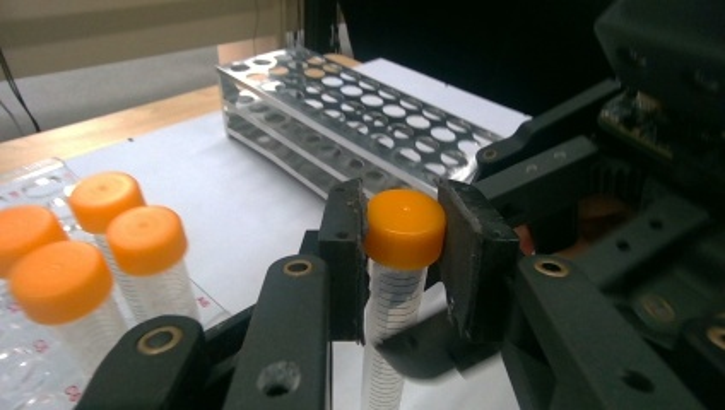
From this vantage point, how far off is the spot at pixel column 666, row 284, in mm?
89 mm
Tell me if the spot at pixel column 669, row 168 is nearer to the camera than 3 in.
no
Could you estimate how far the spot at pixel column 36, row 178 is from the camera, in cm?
19.6 cm
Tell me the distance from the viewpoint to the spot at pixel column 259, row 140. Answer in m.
0.341 m
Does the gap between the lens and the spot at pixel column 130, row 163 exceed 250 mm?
yes
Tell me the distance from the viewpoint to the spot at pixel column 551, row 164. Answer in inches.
4.9 in
